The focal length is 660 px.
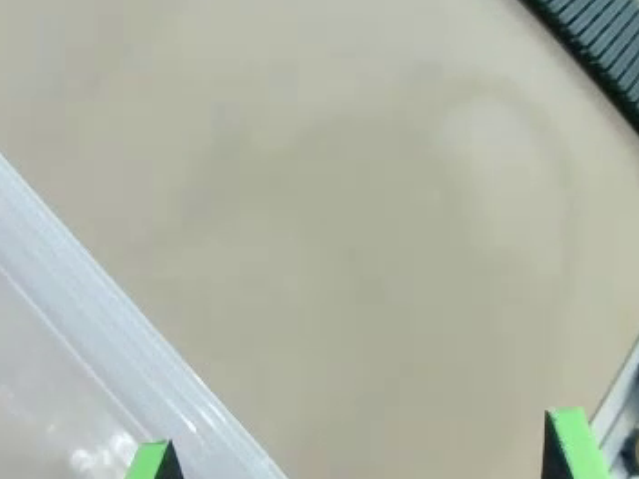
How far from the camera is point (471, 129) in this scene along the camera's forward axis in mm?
564

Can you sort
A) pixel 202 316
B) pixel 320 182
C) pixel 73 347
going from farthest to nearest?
1. pixel 320 182
2. pixel 202 316
3. pixel 73 347

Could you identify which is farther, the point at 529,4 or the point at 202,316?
the point at 529,4

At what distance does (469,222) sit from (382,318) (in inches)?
4.72

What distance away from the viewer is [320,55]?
0.532 meters

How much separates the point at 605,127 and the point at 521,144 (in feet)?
0.420

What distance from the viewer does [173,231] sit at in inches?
17.19

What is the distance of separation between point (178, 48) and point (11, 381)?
275mm

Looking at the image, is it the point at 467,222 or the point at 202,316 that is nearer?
the point at 202,316

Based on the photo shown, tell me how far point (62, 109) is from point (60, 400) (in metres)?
0.202

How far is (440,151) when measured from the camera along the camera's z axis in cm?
54.3

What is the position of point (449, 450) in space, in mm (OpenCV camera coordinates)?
(95, 152, 454)

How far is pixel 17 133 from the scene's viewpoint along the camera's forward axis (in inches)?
16.44

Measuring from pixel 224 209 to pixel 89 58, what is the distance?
154 millimetres

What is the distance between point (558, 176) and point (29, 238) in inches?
18.13

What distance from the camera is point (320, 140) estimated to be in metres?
0.503

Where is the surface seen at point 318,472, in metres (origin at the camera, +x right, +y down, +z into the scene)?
(0.000, 0.153, 0.414)

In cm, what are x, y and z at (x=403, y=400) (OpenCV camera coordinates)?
(6.0, 11.4, 45.5)

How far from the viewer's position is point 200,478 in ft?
1.268

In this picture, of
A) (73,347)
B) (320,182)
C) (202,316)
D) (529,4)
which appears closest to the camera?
(73,347)

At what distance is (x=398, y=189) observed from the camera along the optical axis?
0.514 meters

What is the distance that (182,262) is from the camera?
0.431 m

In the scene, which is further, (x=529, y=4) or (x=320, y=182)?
(x=529, y=4)
